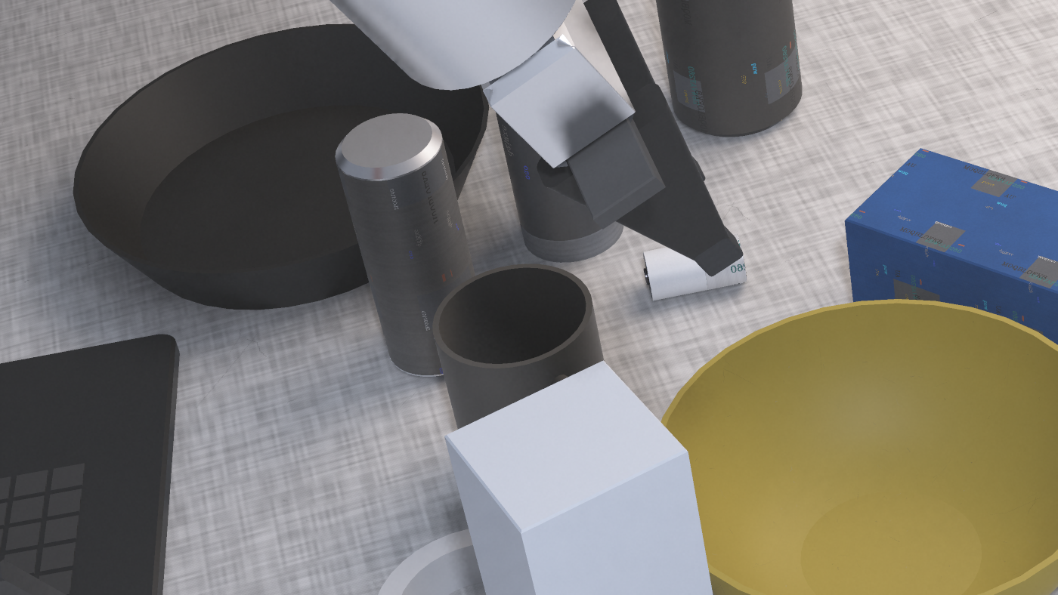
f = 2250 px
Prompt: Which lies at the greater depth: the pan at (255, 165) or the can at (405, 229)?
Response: The pan

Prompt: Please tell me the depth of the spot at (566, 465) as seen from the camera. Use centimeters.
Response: ~79.4 cm

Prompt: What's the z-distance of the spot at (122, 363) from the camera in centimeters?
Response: ~119.1 cm

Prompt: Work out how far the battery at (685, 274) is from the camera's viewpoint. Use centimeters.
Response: ~115.7 cm

